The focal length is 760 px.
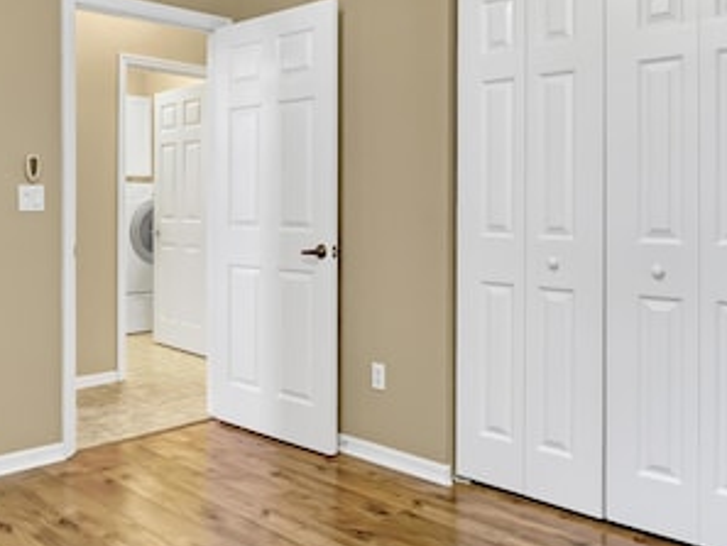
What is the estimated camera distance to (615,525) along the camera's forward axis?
2.92 m

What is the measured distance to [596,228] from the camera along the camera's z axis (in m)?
2.86

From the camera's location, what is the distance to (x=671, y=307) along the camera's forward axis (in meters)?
2.72

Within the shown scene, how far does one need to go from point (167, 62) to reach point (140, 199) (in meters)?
1.69

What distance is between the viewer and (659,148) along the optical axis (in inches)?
106

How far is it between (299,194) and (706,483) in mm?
1955

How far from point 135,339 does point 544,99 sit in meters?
4.39

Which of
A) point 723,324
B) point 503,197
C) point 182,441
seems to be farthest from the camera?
point 182,441

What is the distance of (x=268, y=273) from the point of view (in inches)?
147

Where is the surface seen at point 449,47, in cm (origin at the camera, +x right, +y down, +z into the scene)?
(35, -94, 315)

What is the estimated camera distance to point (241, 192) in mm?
3820

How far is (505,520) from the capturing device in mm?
2944

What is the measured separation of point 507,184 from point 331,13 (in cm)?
111

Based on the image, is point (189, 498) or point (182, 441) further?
point (182, 441)

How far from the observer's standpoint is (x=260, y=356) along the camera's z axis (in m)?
3.79

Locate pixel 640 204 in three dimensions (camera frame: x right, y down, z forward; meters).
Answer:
(0.94, -0.25, 2.75)

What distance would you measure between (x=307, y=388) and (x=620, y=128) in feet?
5.84

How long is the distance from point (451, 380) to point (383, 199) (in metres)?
0.83

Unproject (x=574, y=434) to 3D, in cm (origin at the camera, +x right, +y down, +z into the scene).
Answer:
(76, 58, 299)

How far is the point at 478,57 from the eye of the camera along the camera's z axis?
122 inches

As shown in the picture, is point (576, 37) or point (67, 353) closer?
point (576, 37)

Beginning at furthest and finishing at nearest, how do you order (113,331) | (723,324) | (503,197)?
(113,331)
(503,197)
(723,324)
